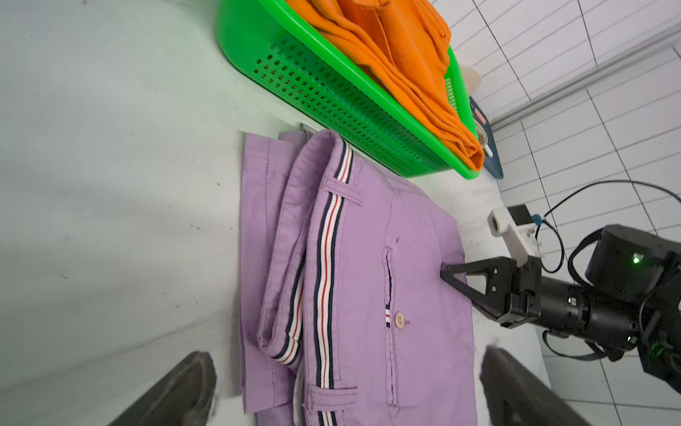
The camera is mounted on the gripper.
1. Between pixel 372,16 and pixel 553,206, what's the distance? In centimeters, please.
77.5 cm
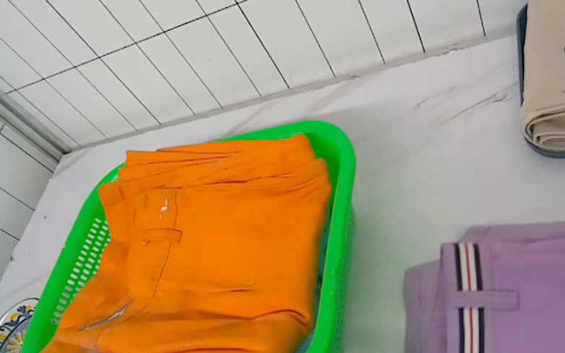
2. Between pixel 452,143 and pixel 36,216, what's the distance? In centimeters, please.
74.3 cm
